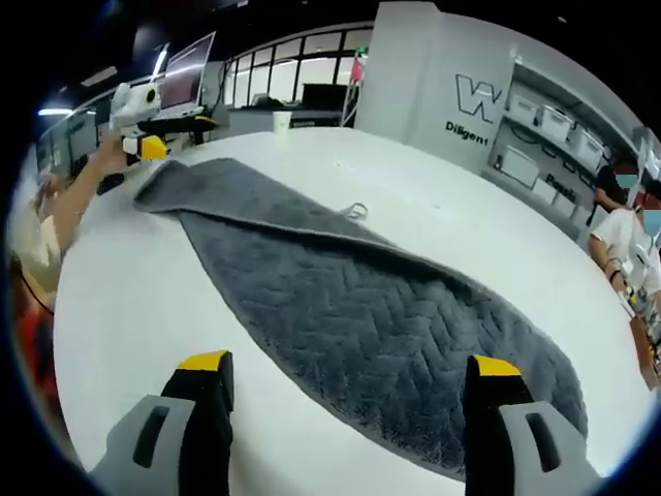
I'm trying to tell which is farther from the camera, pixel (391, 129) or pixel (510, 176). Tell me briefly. Farther: pixel (391, 129)
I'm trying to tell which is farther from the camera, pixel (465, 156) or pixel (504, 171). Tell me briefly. Farther: pixel (465, 156)
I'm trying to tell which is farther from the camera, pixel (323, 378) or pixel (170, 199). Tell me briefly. Farther: pixel (170, 199)
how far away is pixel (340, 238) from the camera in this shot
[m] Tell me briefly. 0.23 m or so.
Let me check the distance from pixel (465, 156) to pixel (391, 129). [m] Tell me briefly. Around 0.94 m.
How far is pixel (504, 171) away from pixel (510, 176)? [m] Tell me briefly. About 0.08 m, straight-line.
